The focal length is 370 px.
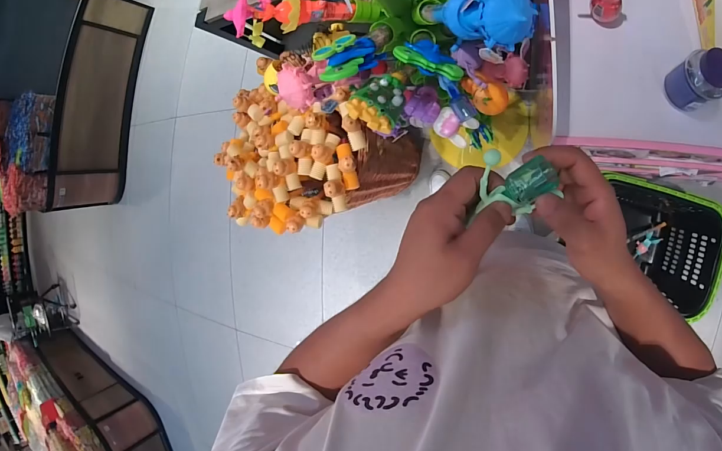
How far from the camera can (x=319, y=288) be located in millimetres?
1651

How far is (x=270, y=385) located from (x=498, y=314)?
0.823ft

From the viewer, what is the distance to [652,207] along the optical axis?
0.988 m

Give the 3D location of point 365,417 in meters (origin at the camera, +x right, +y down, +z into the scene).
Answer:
(-0.003, 0.129, 0.224)

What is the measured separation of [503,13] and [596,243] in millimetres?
206

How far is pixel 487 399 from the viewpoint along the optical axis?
220 mm

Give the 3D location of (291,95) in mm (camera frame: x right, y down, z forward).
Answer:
(-85, -146, 394)

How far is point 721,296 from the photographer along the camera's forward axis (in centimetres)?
87.8

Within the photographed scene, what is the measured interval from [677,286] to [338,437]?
46.24 inches

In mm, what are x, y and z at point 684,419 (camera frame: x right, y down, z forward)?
(222, 145, 154)

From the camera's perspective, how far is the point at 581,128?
397 millimetres

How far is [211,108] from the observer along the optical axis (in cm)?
184.8

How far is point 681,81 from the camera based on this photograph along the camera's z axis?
28.2 centimetres

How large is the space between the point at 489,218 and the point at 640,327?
202mm

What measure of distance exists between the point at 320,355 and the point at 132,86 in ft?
9.173

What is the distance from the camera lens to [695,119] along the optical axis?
0.319m

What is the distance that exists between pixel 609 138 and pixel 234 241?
69.14 inches

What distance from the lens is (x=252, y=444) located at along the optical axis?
0.260 m
